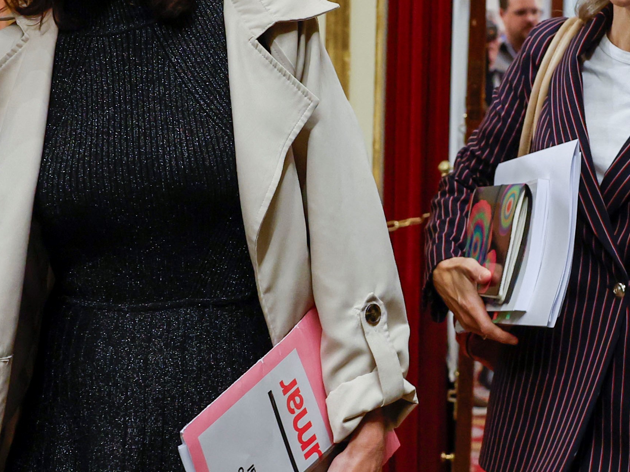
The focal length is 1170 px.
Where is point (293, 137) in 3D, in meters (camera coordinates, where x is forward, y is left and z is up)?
(1.56, 0.03, 0.13)

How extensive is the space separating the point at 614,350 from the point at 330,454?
548mm

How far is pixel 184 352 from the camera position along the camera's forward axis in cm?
158

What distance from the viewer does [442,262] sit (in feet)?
6.79

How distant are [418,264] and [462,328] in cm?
150

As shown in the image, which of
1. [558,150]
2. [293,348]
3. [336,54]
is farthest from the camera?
[336,54]

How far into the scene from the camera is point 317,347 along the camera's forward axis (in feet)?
5.21

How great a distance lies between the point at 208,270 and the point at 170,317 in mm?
77

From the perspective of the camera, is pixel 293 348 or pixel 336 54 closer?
pixel 293 348

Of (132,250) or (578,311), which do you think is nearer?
(132,250)

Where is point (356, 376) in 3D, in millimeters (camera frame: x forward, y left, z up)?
(1570, -57, -186)

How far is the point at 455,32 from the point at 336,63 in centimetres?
41

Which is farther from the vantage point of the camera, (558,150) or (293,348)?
(558,150)

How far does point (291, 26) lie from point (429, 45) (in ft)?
6.29

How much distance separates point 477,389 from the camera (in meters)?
6.30

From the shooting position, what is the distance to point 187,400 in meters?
1.57

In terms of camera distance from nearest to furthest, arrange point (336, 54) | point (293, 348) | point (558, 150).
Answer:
point (293, 348) < point (558, 150) < point (336, 54)

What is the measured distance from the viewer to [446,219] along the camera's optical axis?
2.14 meters

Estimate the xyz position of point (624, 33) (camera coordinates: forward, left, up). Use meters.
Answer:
(2.00, -0.54, 0.36)

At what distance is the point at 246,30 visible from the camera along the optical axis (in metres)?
1.60

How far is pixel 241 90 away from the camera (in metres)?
1.58

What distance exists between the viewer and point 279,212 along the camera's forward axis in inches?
61.5

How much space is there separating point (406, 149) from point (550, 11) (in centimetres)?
429
